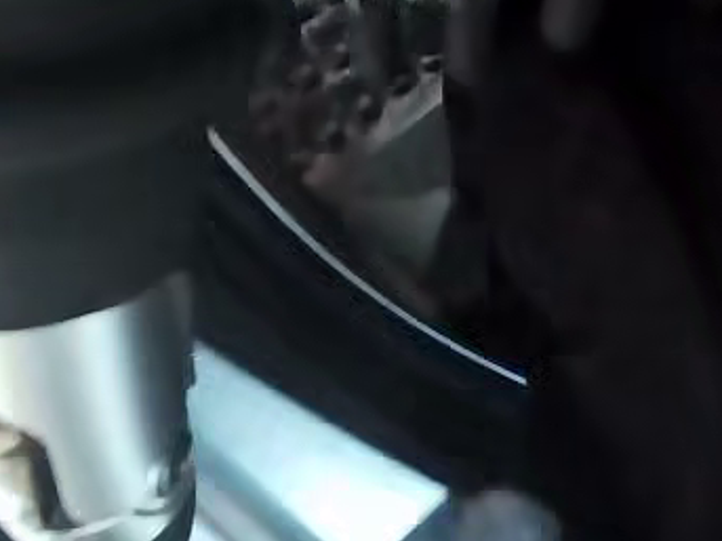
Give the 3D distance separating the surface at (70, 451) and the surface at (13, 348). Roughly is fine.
19 millimeters
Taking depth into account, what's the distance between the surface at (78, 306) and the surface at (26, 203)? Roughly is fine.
16 millimeters
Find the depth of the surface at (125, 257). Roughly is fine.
76 millimeters
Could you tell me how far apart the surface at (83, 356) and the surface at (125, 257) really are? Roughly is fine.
15 millimeters
